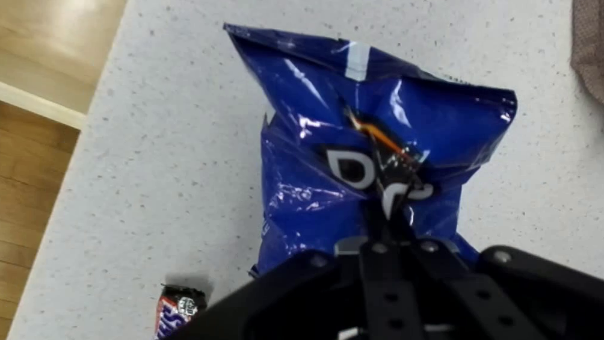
Operator: What's the camera depth reading for the spot at (53,242)? Tell me briefly.
Robot: The camera is 28 centimeters from the spot at (53,242).
Operator: What's the camera depth reading for the spot at (438,186)? Tell me briefly.
Robot: The camera is 15 centimeters from the spot at (438,186).
Operator: What's the camera depth reading for the spot at (290,4)? Tell me briefly.
Robot: The camera is 26 centimeters from the spot at (290,4).
Operator: What's the camera depth reading for the spot at (504,161)? Tell me briefly.
Robot: The camera is 35 centimeters from the spot at (504,161).
Operator: What's the camera depth reading for the spot at (133,100)? Tell me briefly.
Robot: The camera is 26 centimeters from the spot at (133,100).
Operator: What's the camera depth reading for the spot at (209,108)? Tell me briefly.
Robot: The camera is 27 centimeters from the spot at (209,108).
